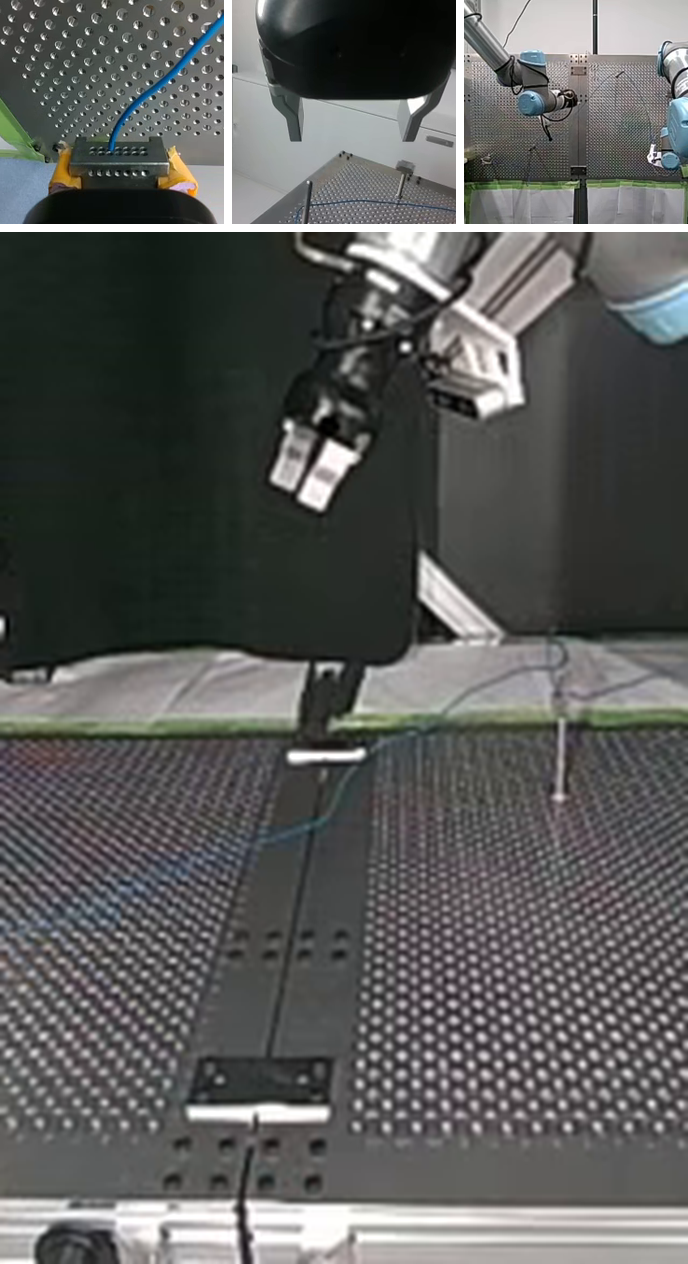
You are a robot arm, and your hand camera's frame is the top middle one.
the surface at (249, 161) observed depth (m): 1.90
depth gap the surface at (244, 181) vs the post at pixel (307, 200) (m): 1.36
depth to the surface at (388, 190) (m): 0.82
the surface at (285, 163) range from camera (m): 1.76
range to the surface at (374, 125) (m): 1.45
